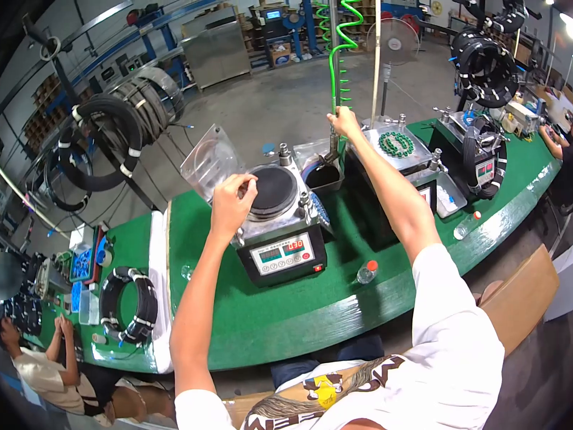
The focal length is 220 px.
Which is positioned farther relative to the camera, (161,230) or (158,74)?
(161,230)

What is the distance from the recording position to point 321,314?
0.59 m

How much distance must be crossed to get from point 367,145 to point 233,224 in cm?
31.9

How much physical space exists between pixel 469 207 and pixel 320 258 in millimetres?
656

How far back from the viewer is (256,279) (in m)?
0.59

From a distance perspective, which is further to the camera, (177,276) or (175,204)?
(175,204)

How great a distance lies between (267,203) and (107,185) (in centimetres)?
70.3

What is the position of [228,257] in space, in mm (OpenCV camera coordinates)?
(-198, 147, 733)

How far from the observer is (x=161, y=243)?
0.83 m

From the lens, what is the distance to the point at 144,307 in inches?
24.57

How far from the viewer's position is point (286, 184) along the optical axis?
53.2 centimetres

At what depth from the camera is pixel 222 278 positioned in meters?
0.69

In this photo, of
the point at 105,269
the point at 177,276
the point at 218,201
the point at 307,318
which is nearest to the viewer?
the point at 218,201

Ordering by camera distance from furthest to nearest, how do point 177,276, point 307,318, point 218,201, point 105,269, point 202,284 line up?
point 105,269 → point 177,276 → point 307,318 → point 218,201 → point 202,284

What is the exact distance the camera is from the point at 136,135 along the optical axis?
0.59 m

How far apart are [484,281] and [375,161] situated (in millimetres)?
1528

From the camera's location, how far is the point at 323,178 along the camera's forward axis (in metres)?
0.75

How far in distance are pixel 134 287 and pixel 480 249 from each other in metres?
1.38

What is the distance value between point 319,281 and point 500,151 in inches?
33.63

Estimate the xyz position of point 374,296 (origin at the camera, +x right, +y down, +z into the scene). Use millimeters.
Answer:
(257, 245, 581)

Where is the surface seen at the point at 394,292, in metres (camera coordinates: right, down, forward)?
(0.323, 0.239, 0.582)

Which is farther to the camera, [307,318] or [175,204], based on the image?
[175,204]

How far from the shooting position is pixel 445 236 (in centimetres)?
62.9
